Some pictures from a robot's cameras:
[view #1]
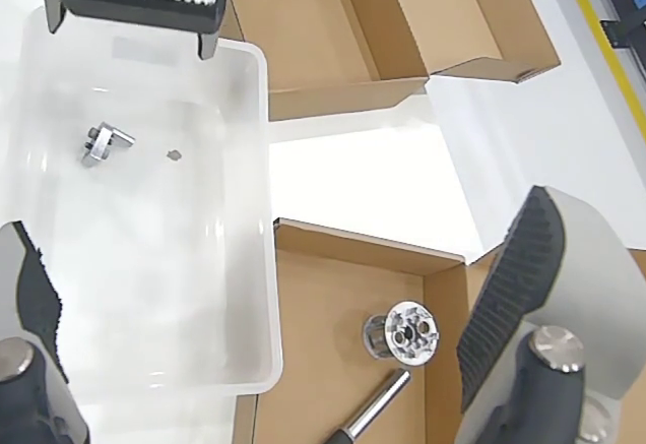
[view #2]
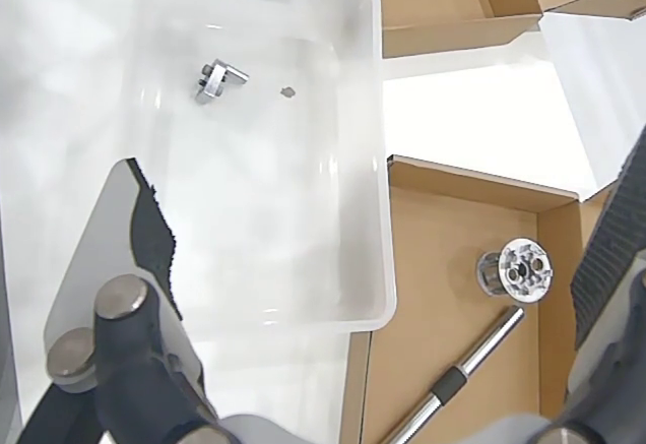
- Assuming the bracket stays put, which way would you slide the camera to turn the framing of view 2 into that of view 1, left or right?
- right
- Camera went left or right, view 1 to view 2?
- left
